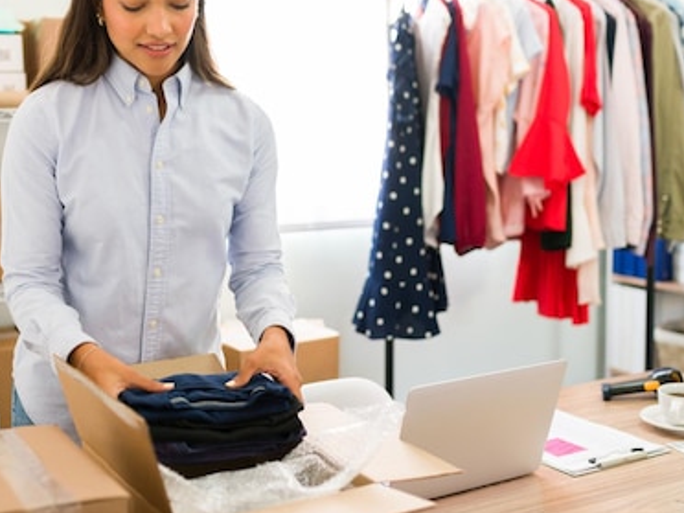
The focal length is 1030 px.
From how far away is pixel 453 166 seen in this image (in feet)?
11.0

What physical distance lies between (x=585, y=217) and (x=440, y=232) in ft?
1.58

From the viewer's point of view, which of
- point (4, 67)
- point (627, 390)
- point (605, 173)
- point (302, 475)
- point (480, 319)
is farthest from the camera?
point (480, 319)

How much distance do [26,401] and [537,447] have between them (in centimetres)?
83

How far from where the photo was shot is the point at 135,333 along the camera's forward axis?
164 cm

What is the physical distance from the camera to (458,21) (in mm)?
3316

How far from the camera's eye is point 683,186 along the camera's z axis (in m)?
3.57

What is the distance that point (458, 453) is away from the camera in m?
1.60

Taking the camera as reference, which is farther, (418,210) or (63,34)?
(418,210)

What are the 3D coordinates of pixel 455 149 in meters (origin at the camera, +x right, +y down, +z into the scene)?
(0.36, -0.34, 3.34)

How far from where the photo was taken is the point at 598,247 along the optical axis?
3.45 m

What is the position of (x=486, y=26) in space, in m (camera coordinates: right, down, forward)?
(0.47, -0.74, 3.35)

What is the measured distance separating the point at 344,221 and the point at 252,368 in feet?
8.30

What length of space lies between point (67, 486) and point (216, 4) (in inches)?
107

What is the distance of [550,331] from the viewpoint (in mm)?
4560

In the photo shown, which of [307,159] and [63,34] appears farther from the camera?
[307,159]

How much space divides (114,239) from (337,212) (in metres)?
2.36

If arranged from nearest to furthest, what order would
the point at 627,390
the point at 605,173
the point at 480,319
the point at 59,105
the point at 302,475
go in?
the point at 302,475 → the point at 59,105 → the point at 627,390 → the point at 605,173 → the point at 480,319

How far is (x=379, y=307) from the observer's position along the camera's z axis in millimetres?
3404

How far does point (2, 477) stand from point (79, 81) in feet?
2.25

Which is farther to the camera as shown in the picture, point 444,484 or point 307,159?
point 307,159

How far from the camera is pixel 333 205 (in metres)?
3.90

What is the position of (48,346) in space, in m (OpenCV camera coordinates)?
(-0.42, 0.13, 1.46)
